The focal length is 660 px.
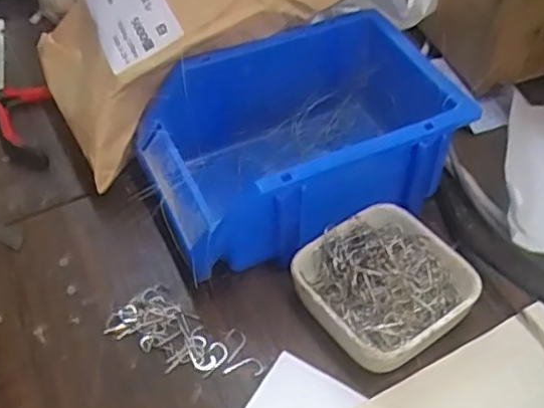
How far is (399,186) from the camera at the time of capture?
1.295ft

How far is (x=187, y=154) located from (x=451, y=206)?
0.587ft

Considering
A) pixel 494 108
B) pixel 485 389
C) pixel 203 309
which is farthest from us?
pixel 494 108

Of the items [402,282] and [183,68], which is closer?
[402,282]

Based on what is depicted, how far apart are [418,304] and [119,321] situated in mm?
167

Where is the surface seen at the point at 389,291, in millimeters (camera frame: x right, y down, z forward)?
(63, 47, 357)

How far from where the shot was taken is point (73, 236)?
42.3 cm

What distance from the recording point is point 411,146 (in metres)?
0.371

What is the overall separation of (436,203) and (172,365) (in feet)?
0.651

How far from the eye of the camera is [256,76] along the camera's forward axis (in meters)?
0.435

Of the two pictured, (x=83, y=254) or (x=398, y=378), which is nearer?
(x=398, y=378)

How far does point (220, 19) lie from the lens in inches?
16.07

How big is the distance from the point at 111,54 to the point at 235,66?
0.256ft

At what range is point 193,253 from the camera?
1.203 ft

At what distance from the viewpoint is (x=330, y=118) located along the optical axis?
1.538 ft

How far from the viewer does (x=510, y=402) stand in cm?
34.3

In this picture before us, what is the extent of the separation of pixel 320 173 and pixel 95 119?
0.516 feet

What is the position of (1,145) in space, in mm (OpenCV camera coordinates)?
(-195, -42, 475)

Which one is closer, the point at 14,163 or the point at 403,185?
the point at 403,185

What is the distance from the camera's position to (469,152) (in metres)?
0.475

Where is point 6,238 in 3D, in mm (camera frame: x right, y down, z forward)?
(-170, 22, 422)

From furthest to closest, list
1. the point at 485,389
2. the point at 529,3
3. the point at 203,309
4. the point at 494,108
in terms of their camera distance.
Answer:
1. the point at 494,108
2. the point at 529,3
3. the point at 203,309
4. the point at 485,389

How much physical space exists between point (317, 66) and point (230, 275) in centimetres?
15.4
